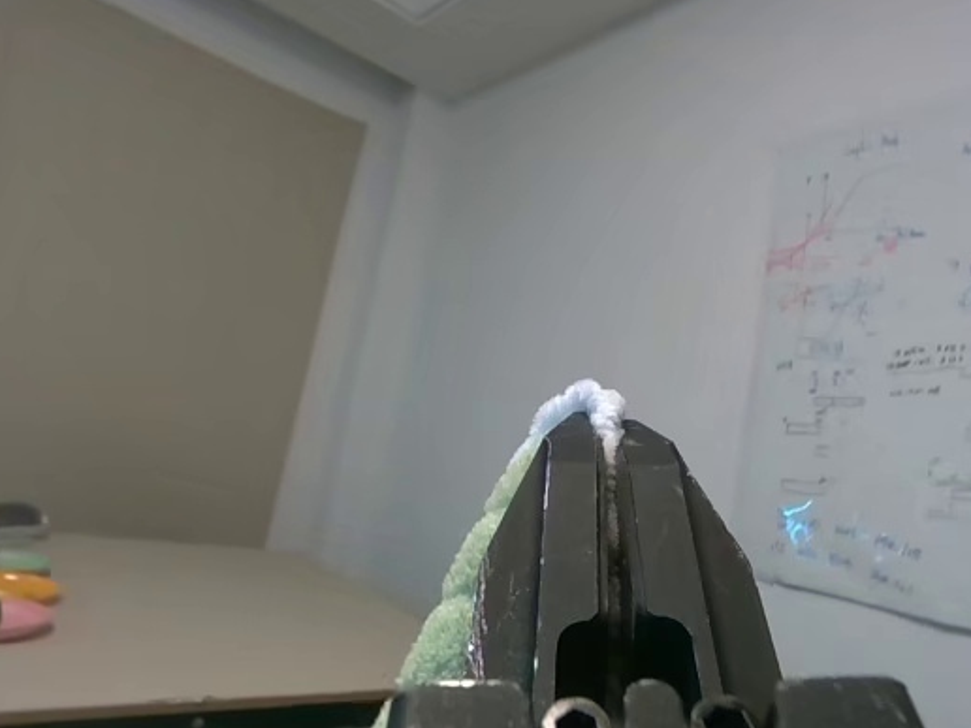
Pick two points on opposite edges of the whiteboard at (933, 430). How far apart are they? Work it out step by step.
Actual size ≈ 90.1 cm
Endpoints: (933, 108), (933, 617)
Size in pixels = 617 - 108 = 509 px
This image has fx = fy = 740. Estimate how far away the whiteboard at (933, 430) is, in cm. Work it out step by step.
Depth = focal length × actual size / size in pixels = 740 × 90.1 / 509 = 131.0 cm
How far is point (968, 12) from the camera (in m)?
1.336
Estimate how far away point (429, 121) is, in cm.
253.1
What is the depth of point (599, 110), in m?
2.003
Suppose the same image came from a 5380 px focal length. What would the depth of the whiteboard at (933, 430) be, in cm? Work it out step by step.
Depth = focal length × actual size / size in pixels = 5380 × 90.1 / 509 = 952.3 cm
